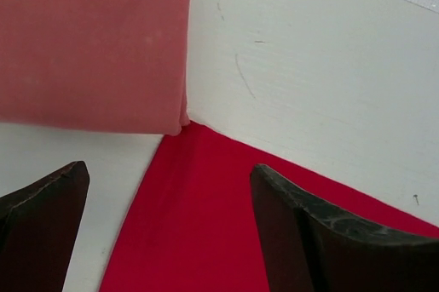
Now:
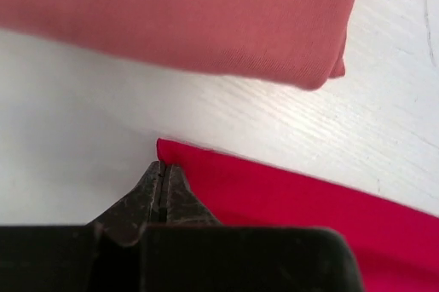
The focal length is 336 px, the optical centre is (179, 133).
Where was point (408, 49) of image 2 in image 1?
[238, 93]
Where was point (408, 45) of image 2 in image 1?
[238, 91]
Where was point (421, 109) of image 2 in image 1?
[257, 124]
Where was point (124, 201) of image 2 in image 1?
on the gripper
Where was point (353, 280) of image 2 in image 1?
on the gripper
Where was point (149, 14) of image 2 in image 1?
[85, 100]
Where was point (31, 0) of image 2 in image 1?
[23, 104]
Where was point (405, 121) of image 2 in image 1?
[251, 133]
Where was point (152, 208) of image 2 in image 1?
on the gripper
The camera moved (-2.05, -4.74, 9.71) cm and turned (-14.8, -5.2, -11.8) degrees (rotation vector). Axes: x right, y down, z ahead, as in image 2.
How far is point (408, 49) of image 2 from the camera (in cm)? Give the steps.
Same point in image 1: (238, 93)
Lens distortion: small
With the camera's turn undone = (238, 93) rotated by (14.8, 5.2, 11.8) degrees = (292, 17)
Parallax in x = 292 - 408 = -116 px
Pixels from centre = 292 - 179 = 113 px
Depth = (focal length · move right - pixels from centre · move ahead) / parallax = (336 · (-2.05) - 113 · 9.71) / (-116) = (-688.8 - 1097.23) / (-116) = -1786.03 / (-116) = 15.4 cm
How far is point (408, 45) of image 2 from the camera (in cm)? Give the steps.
Same point in image 1: (238, 91)
Lens distortion: small
With the camera's turn undone = (238, 91) rotated by (14.8, 5.2, 11.8) degrees = (292, 14)
Parallax in x = 292 - 408 = -116 px
Pixels from centre = 292 - 179 = 113 px
Depth = (focal length · move right - pixels from centre · move ahead) / parallax = (336 · (-2.05) - 113 · 9.71) / (-116) = (-688.8 - 1097.23) / (-116) = -1786.03 / (-116) = 15.4 cm
